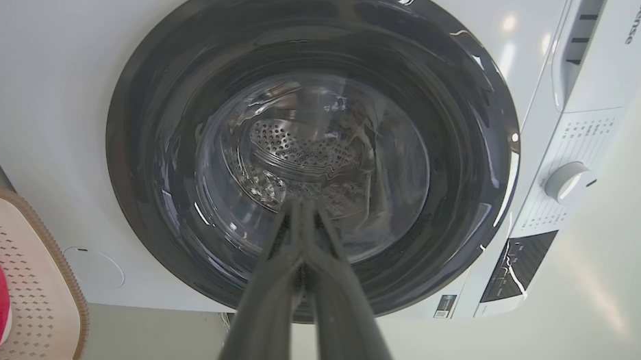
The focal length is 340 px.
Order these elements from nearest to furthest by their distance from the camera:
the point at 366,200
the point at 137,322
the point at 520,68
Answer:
1. the point at 520,68
2. the point at 366,200
3. the point at 137,322

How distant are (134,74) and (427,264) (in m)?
0.43

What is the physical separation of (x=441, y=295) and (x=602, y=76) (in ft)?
1.26

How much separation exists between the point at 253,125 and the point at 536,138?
33.8 cm

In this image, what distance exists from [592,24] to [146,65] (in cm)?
44.0

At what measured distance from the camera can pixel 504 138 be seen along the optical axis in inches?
13.81

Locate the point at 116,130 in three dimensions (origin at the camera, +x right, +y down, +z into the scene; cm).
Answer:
(-23.0, -5.5, 35.9)

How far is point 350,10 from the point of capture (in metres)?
0.28

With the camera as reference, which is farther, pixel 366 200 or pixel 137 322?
pixel 137 322

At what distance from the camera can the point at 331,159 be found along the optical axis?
44.1 centimetres

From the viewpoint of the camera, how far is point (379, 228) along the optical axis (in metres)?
0.48

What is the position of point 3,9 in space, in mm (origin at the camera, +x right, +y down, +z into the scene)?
(-330, -178, 308)

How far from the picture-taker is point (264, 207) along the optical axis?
1.618 ft

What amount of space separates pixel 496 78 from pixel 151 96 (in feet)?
1.14

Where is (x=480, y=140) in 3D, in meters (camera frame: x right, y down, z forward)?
(0.169, -0.042, 0.359)

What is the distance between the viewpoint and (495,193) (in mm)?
389

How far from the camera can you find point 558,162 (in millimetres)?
423

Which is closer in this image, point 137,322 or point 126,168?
point 126,168

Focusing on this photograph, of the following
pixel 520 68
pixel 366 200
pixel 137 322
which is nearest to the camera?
pixel 520 68

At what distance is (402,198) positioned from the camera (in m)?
0.45

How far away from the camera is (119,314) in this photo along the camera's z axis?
734mm

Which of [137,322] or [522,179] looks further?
[137,322]

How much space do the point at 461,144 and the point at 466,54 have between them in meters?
0.10
